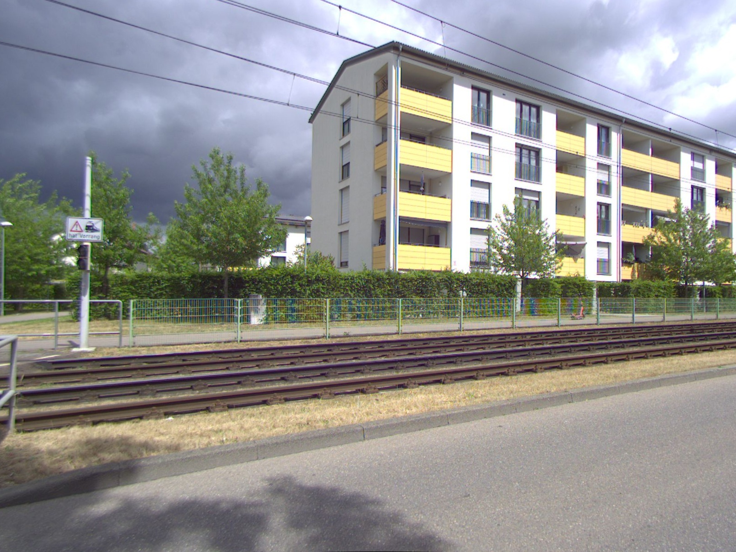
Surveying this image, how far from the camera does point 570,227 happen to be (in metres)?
30.8

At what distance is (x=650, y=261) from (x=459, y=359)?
31.1 metres

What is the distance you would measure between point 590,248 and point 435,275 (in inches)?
643

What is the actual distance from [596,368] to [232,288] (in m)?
15.9

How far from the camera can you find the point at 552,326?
51.8 feet

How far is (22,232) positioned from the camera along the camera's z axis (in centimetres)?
3042

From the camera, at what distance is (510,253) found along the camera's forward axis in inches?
1003

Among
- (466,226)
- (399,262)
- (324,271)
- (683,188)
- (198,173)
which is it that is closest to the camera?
(198,173)

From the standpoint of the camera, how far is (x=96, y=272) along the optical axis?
59.2ft

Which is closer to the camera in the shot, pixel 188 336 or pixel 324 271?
pixel 188 336

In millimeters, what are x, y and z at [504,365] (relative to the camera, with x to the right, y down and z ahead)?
(2576, 1627, 8468)

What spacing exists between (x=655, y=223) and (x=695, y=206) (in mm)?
8842

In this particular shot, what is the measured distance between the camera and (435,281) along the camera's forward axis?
21502 millimetres

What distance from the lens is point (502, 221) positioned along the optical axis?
24958 mm

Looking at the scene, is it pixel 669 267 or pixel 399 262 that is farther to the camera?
pixel 669 267

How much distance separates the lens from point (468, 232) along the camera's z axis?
26697 mm

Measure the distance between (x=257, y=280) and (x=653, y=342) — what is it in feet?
50.9

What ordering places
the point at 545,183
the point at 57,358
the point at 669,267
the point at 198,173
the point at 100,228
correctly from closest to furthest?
the point at 57,358 < the point at 100,228 < the point at 198,173 < the point at 545,183 < the point at 669,267

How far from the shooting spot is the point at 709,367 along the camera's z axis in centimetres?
738

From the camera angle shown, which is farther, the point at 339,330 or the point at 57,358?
the point at 339,330

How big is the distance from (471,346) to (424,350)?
1.45 m

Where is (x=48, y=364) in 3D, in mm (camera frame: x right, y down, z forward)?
(-6132, 1625, 8881)

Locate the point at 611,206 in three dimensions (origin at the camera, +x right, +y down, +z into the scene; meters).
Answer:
(18.00, -4.94, 32.94)
